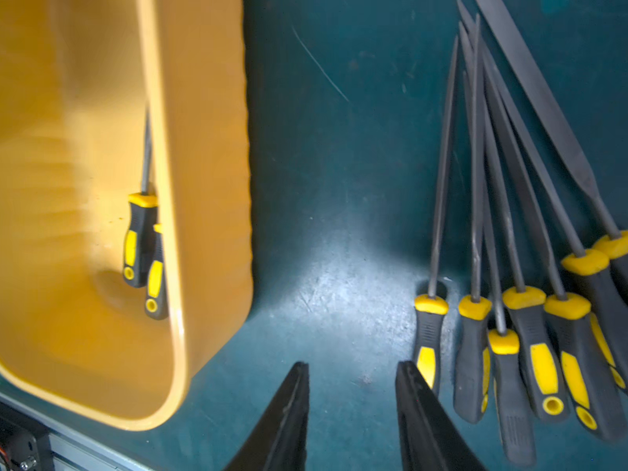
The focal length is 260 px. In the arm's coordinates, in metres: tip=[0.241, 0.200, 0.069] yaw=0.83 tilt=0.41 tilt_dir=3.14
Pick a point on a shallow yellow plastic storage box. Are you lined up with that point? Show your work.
Shallow yellow plastic storage box: at (62, 64)
Going straight down, the gripper lands at: (371, 309)
Error right in the image ≈ -0.209 m
Error up in the image ≈ 0.138 m
Image right, in the arm's axes = (cos(yaw), sin(yaw)) = (cos(0.83), sin(0.83)) = (0.675, 0.738)
Image up, in the arm's axes = (-sin(yaw), cos(yaw)) = (-0.738, 0.675)
Move = error right · image right + error up · image up = -0.209 · (0.675, 0.738) + 0.138 · (-0.738, 0.675) = (-0.243, -0.061) m
Target = tip + move = (0.241, 0.200) + (-0.243, -0.061) = (-0.002, 0.139) m
Length of the move = √((-0.243)² + (-0.061)²) = 0.251 m
Lined up (within 0.02 m)? 0.251 ≥ 0.02, so no
